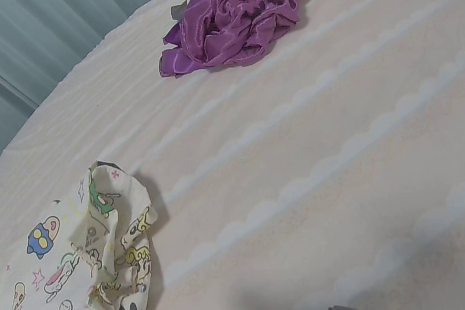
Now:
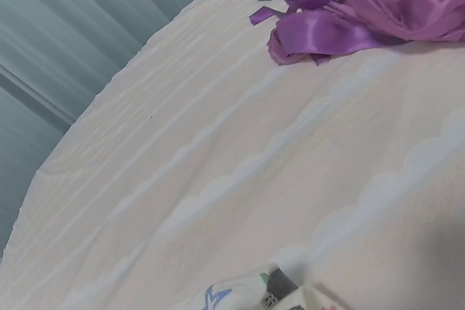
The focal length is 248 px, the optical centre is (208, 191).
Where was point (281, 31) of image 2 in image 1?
[163, 58]
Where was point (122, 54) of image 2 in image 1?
[83, 45]
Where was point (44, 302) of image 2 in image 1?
[21, 229]
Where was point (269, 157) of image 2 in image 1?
[141, 126]
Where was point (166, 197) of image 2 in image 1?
[97, 150]
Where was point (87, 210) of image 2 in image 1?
[52, 167]
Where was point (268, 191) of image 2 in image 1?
[136, 141]
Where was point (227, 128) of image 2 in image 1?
[130, 113]
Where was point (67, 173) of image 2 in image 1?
[35, 148]
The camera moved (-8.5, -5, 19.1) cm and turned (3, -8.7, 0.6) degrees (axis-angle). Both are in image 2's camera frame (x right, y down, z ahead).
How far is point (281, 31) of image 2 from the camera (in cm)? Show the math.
Match in image 1: (163, 58)
Lens distortion: too large to triangulate
Estimated depth ≈ 19.7 cm
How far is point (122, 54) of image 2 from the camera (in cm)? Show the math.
Match in image 1: (83, 45)
Lens distortion: too large to triangulate
Estimated depth ≈ 117.9 cm
